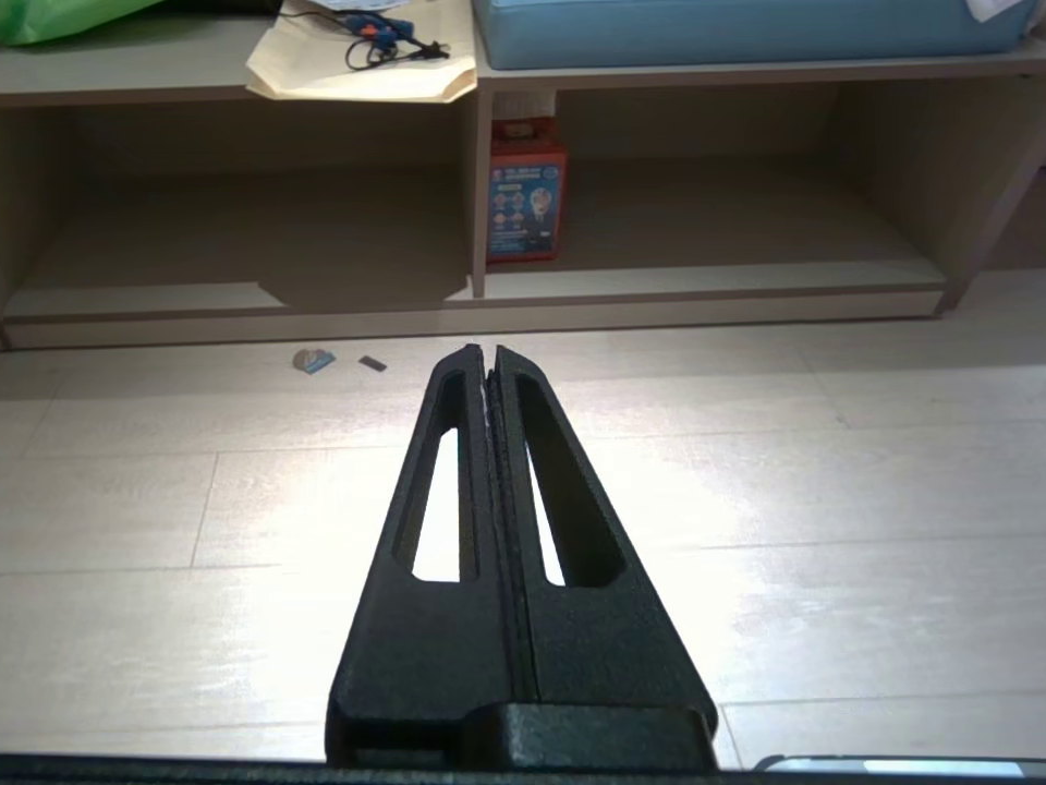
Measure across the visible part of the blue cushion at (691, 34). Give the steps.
Physical size ≈ 71.9 cm
Edges: (483, 34), (1024, 34)
Size in the image = 1024 - 483 = 541 px
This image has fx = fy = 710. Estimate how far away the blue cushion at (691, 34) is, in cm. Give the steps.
Depth = focal length * physical size / size in the image = 710 * 71.9 / 541 = 94.4 cm
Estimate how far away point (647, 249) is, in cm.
125.4
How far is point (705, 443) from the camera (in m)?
1.019
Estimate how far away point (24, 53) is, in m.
1.022
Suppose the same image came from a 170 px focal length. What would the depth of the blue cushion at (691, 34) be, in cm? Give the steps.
Depth = focal length * physical size / size in the image = 170 * 71.9 / 541 = 22.6 cm
